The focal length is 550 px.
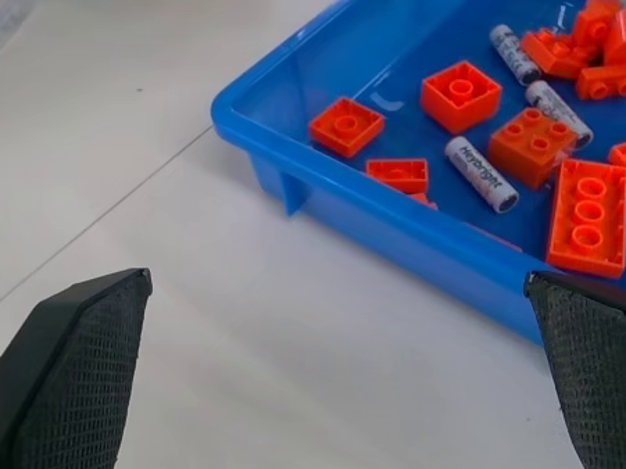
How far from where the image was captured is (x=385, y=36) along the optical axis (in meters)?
0.324

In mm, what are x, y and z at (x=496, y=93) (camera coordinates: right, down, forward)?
(95, -74, 292)

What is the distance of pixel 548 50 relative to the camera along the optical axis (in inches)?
12.19

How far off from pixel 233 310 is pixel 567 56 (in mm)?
230

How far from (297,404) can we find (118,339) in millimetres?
145

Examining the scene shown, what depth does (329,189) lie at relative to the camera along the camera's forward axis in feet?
0.726

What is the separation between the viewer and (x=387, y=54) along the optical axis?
33.4cm

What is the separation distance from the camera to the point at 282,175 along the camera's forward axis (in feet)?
0.816

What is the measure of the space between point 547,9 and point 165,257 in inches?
11.38

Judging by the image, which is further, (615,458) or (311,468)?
(311,468)

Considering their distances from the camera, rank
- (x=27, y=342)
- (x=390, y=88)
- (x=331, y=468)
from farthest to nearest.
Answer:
(x=390, y=88) → (x=331, y=468) → (x=27, y=342)

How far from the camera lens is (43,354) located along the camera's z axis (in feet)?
0.213

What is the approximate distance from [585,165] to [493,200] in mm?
47

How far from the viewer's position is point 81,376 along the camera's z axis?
70mm

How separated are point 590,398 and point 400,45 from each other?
0.965 feet

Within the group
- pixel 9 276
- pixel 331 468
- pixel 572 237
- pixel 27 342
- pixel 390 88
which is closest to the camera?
pixel 27 342

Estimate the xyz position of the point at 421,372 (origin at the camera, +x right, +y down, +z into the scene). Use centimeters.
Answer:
(4.3, 5.6, 22.2)

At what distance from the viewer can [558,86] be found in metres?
0.314

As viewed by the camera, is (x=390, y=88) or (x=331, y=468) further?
(x=390, y=88)

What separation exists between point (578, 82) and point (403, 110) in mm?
95

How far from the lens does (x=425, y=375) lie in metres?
0.221

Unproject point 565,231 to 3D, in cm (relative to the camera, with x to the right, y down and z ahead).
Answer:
(11.0, -0.1, 24.4)

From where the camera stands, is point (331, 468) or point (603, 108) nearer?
point (331, 468)
